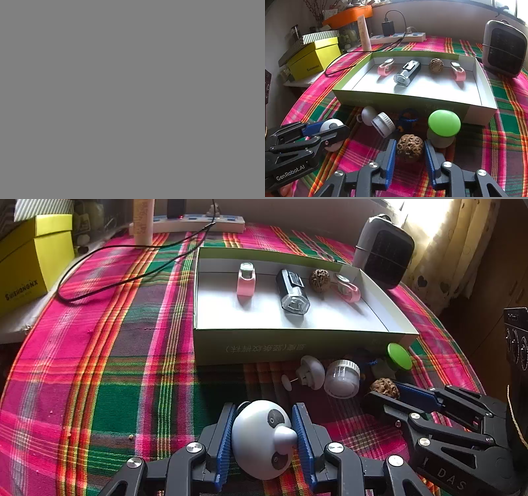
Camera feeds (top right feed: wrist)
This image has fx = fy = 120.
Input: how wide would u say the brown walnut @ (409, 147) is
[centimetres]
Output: I'd estimate 2.7 centimetres.
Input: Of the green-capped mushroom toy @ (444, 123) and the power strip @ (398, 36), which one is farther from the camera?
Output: The power strip is farther.
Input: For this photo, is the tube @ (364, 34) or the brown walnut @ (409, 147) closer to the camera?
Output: The brown walnut, I think.
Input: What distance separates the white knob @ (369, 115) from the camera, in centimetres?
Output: The white knob @ (369, 115) sits about 13.7 centimetres away.
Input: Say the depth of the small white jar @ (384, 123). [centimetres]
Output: Its depth is about 12.5 centimetres.
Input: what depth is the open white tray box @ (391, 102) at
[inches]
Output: 5.7 inches.
